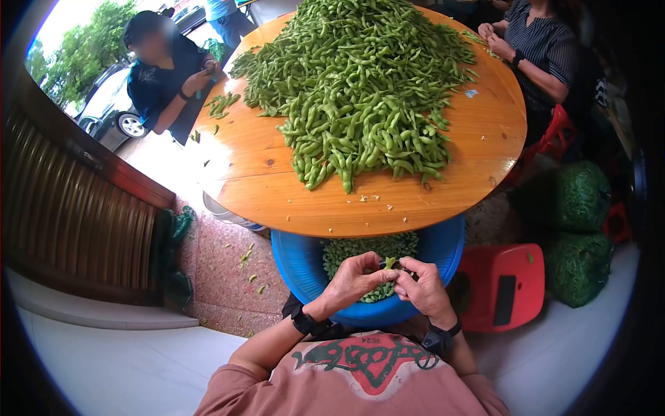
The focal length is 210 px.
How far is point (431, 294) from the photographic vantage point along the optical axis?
26.4 centimetres

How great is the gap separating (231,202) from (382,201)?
31.5cm

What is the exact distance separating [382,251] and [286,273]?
25.2 cm

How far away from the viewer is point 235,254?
1215 millimetres

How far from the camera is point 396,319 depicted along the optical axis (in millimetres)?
352

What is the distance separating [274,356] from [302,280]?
17.5cm

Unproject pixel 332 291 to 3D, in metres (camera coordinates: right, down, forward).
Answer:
(0.018, 0.150, 0.312)

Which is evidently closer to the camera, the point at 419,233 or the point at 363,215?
the point at 363,215

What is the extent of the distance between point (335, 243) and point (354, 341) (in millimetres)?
297

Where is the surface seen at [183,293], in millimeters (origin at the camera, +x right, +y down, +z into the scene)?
(-940, 661, 1117)

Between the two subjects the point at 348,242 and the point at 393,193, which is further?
the point at 348,242

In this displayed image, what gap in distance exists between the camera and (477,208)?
1.047 m

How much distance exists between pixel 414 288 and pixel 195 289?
1.416 metres

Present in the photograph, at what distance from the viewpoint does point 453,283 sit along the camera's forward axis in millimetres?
924

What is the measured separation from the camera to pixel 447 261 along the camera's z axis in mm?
369

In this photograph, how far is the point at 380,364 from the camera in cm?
22.2

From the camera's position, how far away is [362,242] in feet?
1.775

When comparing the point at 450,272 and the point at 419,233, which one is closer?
the point at 450,272

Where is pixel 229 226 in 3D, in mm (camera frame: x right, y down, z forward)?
(-604, 199, 1298)

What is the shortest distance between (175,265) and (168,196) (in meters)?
0.588

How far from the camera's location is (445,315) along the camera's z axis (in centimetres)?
25.5
